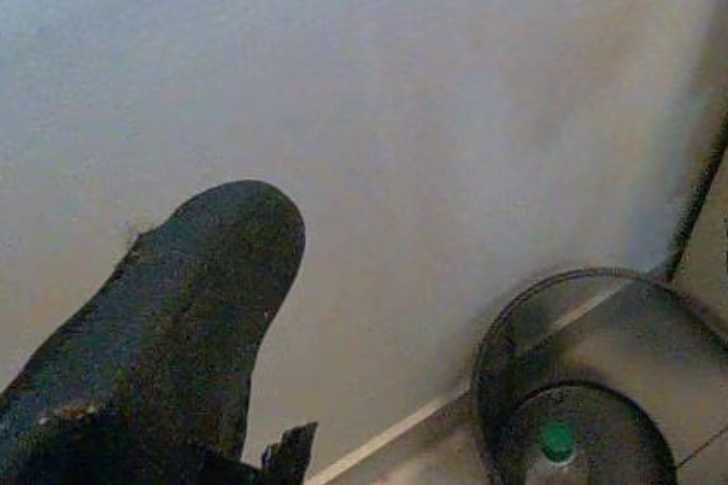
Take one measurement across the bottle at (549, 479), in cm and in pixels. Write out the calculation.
Physical size ≈ 6.1 cm
Edges: (524, 478), (585, 482)
Size in pixels = sqrt((585 - 524)^2 + (482 - 478)^2) = 61 px
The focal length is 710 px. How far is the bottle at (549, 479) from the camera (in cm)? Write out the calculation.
Depth = focal length * physical size / size in pixels = 710 * 6.1 / 61 = 71.0 cm
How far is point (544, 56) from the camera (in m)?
0.449
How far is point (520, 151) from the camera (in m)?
0.511
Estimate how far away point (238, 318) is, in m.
0.081
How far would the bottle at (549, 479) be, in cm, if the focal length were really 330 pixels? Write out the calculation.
Depth = focal length * physical size / size in pixels = 330 * 6.1 / 61 = 33.0 cm
